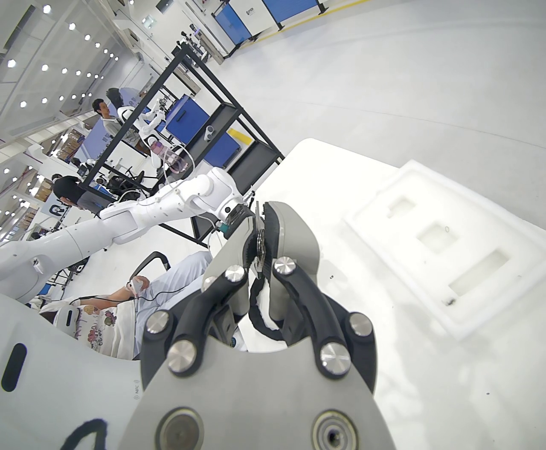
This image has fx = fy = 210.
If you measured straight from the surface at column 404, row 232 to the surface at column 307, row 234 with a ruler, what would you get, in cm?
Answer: 39.3
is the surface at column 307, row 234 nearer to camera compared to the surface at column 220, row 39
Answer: yes
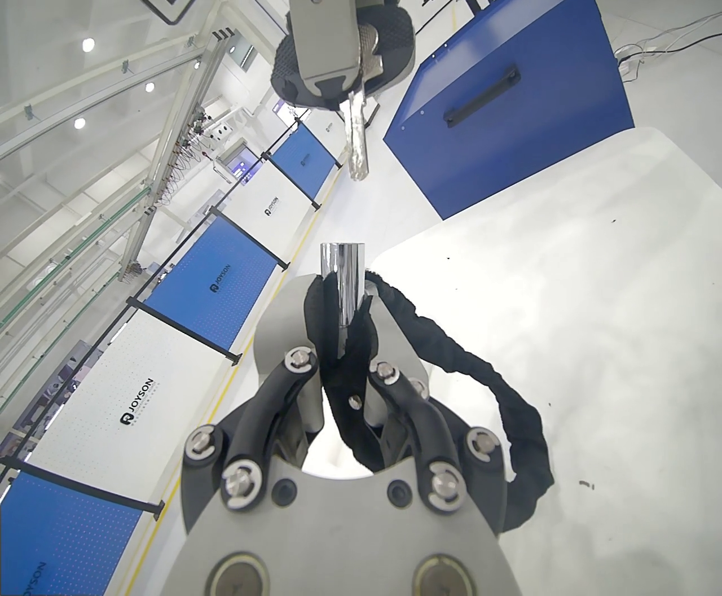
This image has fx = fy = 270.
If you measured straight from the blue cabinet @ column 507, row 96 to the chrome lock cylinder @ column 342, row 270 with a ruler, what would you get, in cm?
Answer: 59.3
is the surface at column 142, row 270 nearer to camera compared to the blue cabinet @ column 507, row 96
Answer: no
